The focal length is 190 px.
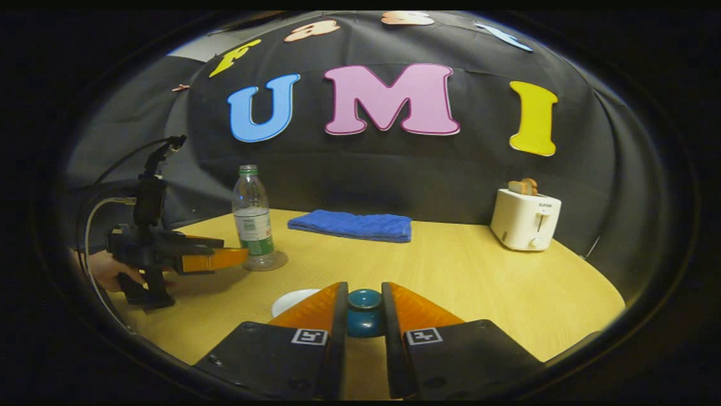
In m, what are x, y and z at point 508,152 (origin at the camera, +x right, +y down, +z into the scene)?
(0.430, -0.184, 0.408)

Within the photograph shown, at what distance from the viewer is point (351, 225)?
51.0 centimetres

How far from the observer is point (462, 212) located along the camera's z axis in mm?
527

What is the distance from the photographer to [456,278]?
27.3 cm

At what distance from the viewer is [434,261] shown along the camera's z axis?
34.1 cm

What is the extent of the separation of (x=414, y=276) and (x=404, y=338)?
249 mm

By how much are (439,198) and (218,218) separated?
0.816 meters

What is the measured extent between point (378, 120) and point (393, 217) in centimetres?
32.1

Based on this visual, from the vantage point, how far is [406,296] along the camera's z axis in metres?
0.113

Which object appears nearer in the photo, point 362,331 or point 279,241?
point 362,331

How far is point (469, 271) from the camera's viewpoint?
0.948ft

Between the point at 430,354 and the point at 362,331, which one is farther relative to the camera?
the point at 362,331

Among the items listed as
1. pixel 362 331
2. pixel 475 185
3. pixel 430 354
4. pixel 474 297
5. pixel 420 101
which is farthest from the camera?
pixel 475 185

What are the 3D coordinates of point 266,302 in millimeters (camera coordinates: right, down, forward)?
(-132, 151, 206)

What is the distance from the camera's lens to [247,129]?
0.576 m

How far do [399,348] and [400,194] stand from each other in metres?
0.521

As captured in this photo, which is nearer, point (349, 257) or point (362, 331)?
point (362, 331)

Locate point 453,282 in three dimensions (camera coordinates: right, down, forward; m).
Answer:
(0.153, 0.143, 0.263)

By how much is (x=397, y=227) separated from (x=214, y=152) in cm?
77.6

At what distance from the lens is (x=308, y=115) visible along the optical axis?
51.6 centimetres

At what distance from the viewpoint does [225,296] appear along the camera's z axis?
196 millimetres

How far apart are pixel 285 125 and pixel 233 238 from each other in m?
0.423

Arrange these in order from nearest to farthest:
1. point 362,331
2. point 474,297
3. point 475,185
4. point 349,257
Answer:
point 362,331 → point 474,297 → point 349,257 → point 475,185
